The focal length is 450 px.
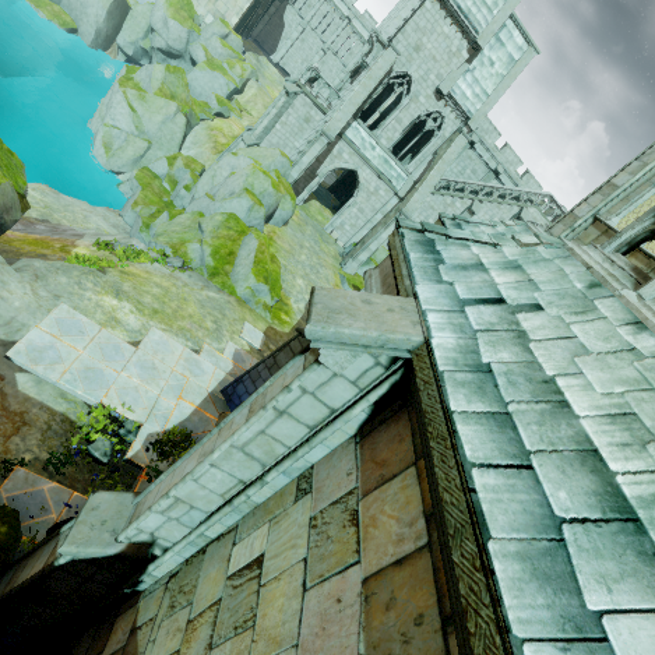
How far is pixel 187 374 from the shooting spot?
1378 centimetres

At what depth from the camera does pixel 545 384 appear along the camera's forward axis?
9.82 feet

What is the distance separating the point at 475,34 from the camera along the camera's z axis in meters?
27.3

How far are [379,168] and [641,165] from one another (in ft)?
81.3

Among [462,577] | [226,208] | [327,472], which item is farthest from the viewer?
[226,208]

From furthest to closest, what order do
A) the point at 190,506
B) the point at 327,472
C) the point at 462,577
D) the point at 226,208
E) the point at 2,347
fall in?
the point at 226,208
the point at 2,347
the point at 190,506
the point at 327,472
the point at 462,577

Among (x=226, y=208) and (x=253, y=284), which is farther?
(x=226, y=208)

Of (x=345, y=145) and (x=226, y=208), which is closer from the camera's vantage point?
(x=226, y=208)

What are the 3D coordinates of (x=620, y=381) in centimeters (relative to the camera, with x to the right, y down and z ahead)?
(200, 37, 289)

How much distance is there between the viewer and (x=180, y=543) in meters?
5.29

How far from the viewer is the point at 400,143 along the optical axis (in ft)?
135

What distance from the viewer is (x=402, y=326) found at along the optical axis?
3.78 meters

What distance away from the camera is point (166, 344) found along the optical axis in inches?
553

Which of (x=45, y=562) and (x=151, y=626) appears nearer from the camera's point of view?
(x=151, y=626)

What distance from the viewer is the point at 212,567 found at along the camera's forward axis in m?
4.85

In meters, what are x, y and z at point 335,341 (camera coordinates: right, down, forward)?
(0.08, 0.12, 3.70)

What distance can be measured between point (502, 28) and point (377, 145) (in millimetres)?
10885

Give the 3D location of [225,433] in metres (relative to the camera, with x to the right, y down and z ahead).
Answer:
(-1.06, 1.13, 4.82)

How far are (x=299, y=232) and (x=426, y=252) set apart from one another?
2553 cm

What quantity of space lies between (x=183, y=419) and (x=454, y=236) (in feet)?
32.2

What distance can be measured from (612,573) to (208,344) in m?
14.8

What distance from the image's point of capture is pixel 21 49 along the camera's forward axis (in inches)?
1561

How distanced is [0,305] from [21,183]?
3.81 metres
